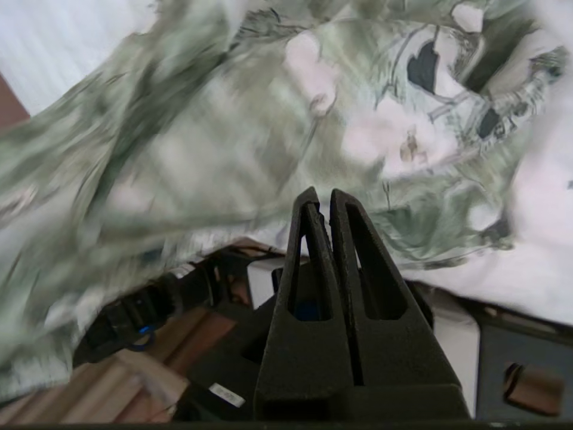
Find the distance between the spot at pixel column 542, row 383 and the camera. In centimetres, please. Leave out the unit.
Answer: 41
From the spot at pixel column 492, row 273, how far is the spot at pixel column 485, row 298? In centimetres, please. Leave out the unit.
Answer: 5
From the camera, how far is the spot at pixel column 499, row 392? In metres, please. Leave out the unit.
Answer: 0.44
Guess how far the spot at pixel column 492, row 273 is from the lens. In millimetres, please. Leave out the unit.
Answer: 366
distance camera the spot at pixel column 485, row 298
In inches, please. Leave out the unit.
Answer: 16
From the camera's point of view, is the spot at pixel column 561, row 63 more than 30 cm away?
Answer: Nope.
